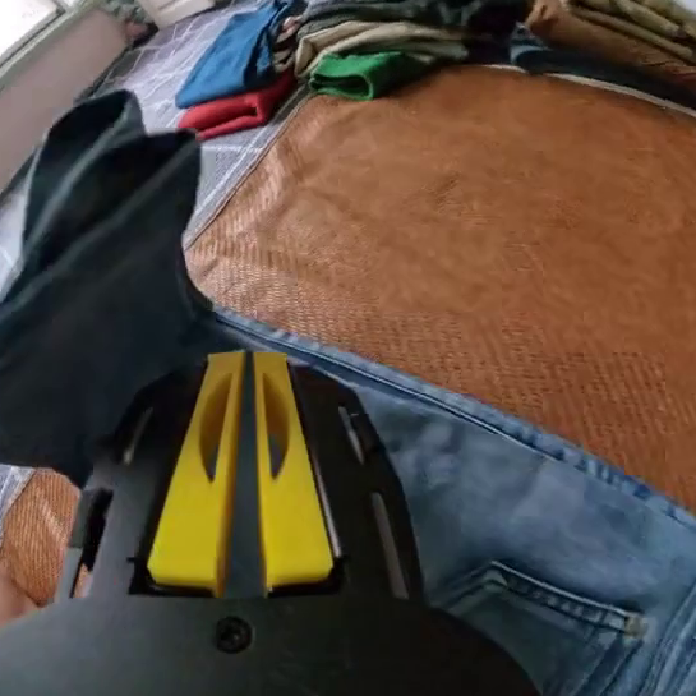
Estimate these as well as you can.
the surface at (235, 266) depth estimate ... 34.4 cm.
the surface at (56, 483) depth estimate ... 27.4 cm.
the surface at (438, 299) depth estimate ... 26.9 cm.
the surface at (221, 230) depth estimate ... 38.0 cm.
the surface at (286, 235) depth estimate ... 34.5 cm.
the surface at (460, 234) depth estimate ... 29.0 cm.
